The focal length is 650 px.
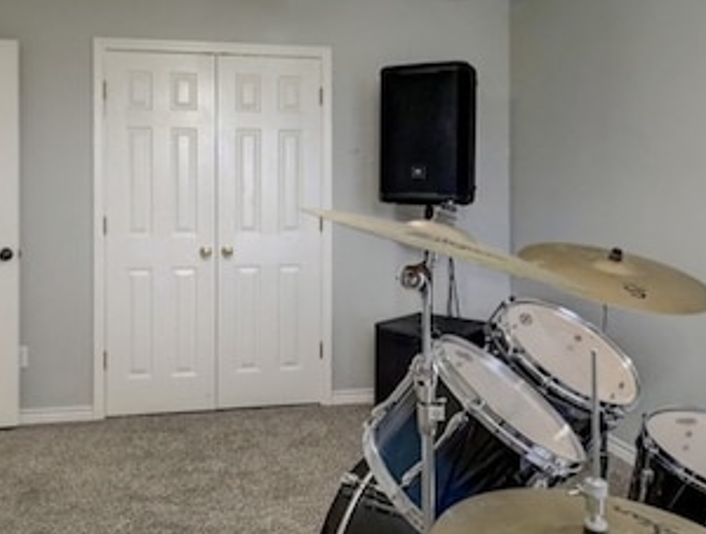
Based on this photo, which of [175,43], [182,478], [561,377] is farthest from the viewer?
[175,43]

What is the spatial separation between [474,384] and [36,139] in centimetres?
274

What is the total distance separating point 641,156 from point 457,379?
2.06m

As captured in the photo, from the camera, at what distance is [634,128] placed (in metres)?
3.05

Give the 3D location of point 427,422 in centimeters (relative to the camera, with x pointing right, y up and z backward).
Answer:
(12, -26, -119)

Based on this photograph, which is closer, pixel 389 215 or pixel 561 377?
pixel 561 377

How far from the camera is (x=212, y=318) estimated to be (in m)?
3.62

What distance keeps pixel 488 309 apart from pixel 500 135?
1.06m

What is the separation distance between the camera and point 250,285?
3672mm

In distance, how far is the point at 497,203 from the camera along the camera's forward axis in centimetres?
403

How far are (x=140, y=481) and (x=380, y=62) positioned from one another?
2.55 metres

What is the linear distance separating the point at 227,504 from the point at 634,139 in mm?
2351

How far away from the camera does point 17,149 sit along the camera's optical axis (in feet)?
10.2

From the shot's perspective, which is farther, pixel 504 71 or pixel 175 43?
pixel 504 71

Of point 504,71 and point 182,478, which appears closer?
point 182,478

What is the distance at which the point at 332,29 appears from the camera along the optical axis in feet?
12.0

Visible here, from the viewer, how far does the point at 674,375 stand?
2.91 m

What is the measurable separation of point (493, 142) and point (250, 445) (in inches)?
88.2

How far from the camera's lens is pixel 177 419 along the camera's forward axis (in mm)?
3504

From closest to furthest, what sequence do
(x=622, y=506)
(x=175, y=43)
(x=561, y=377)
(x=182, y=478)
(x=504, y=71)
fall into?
1. (x=622, y=506)
2. (x=561, y=377)
3. (x=182, y=478)
4. (x=175, y=43)
5. (x=504, y=71)

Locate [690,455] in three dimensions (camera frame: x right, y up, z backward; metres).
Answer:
(0.78, -0.43, -1.70)

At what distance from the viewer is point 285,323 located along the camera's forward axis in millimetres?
3757

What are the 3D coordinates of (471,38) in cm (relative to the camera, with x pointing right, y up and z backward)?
(70, 139, -389)
